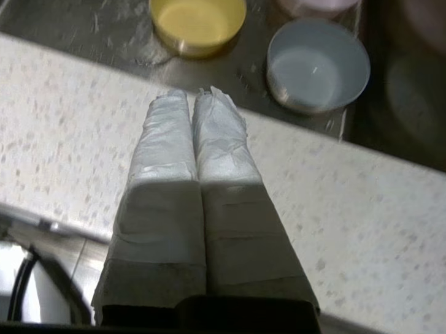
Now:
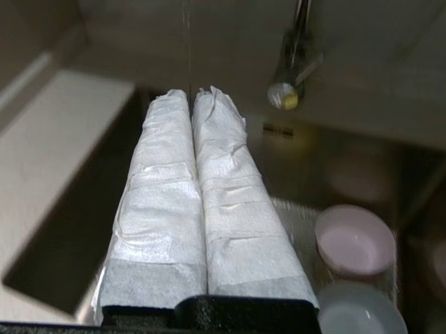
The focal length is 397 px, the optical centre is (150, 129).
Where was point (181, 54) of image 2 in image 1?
out of view
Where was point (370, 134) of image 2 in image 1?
out of view
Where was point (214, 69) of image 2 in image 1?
out of view
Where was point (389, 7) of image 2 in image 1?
out of view
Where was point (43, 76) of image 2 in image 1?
out of view
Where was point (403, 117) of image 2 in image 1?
out of view
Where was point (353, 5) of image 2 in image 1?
out of view
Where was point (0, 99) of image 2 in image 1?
out of view
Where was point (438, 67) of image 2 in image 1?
out of view
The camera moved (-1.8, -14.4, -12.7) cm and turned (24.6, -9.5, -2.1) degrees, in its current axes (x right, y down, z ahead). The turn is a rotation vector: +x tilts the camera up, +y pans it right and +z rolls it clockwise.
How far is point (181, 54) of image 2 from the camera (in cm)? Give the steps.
Same point in image 1: out of view, so can't triangulate
Depth ≈ 79.0 cm
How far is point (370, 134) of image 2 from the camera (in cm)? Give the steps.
Same point in image 1: out of view, so can't triangulate
Depth ≈ 58.5 cm
